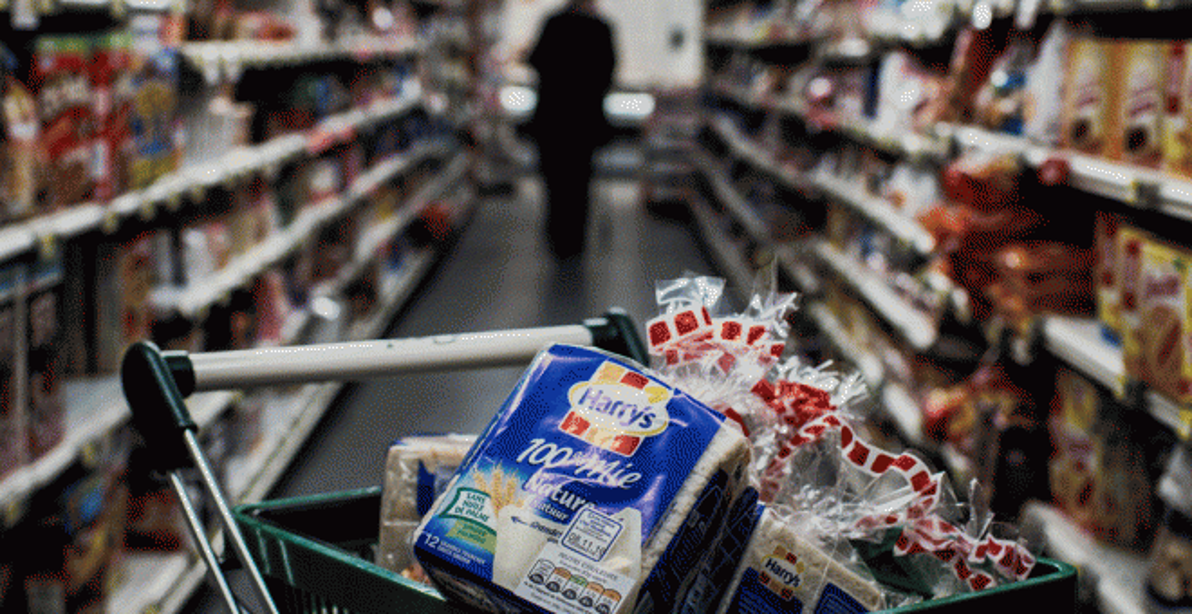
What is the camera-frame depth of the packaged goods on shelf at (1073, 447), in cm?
252.1
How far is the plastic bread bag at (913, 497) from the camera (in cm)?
102.6
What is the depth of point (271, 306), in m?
3.904
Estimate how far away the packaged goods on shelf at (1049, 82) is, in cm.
267.2
